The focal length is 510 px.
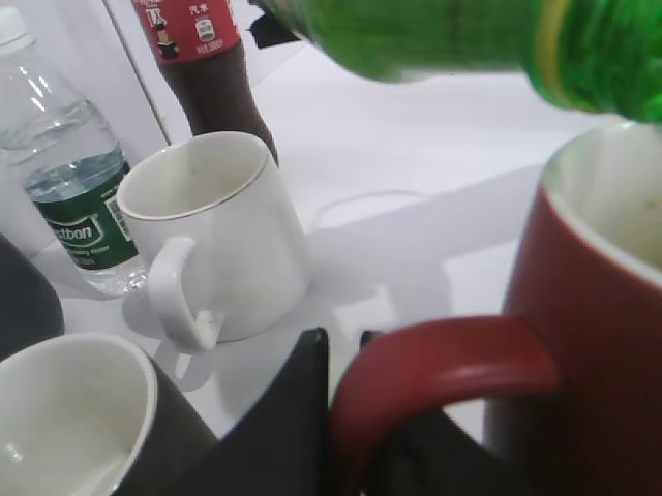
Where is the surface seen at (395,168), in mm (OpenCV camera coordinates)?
(49, -47, 387)

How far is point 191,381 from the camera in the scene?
10.45 inches

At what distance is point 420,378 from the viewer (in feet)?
0.227

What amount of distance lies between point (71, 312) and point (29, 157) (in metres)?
0.106

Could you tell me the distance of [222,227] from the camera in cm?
24.3

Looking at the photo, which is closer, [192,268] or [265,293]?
[192,268]

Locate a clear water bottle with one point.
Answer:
(71, 195)

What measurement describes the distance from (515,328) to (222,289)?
0.200 meters

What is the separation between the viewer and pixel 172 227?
0.778 feet

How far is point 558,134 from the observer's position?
14.81 inches

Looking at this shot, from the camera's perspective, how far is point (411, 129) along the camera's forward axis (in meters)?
0.429

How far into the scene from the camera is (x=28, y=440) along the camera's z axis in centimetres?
18.7

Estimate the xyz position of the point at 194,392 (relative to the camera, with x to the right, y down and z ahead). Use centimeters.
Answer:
(-6.9, 8.2, 26.0)

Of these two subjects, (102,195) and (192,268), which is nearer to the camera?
(192,268)

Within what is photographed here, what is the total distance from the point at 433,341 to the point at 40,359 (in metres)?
0.165

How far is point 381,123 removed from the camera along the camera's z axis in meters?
0.449

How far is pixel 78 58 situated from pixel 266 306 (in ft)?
0.912

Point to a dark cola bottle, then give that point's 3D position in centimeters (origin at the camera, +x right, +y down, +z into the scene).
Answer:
[213, 63], at (-7.9, -11.3, 34.4)

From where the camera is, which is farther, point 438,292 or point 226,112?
point 226,112
